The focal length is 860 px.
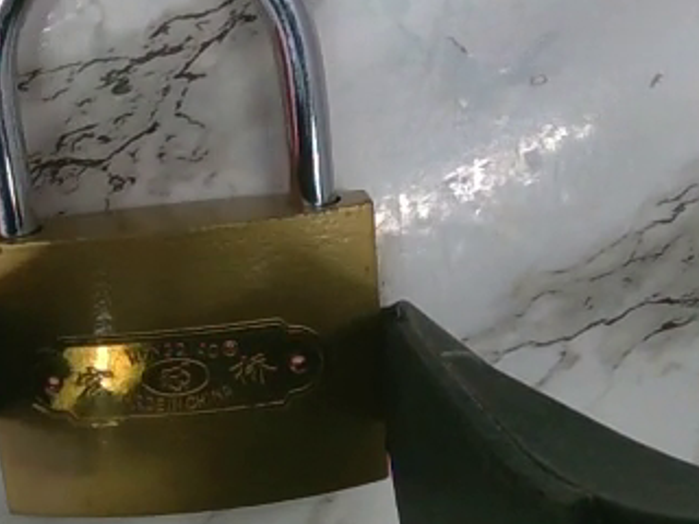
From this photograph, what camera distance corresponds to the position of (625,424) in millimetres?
177

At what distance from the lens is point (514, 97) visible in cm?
15.3

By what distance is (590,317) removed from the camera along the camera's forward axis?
0.168m

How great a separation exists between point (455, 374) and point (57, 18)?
3.32 inches

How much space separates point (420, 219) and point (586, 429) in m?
0.067

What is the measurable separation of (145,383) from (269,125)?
4.8 cm

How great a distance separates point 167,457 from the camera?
5.51 inches

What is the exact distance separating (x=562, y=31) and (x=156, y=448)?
0.322 feet

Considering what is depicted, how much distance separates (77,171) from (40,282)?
0.022 meters

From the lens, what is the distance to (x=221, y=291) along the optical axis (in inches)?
5.28

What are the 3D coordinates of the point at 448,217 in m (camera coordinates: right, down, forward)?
(0.017, -0.008, 0.157)

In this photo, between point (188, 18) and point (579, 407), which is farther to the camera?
point (579, 407)

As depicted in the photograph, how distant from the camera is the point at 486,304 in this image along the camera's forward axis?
16.3cm

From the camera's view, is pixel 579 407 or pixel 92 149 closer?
pixel 92 149

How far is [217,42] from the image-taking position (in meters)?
0.140

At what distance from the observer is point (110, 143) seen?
141mm

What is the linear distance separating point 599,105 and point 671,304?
1.63 inches

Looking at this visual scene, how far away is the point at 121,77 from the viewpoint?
0.454 feet

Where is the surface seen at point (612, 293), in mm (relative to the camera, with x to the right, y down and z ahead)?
(48, 6, 168)

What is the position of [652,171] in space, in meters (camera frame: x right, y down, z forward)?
(0.054, -0.017, 0.162)
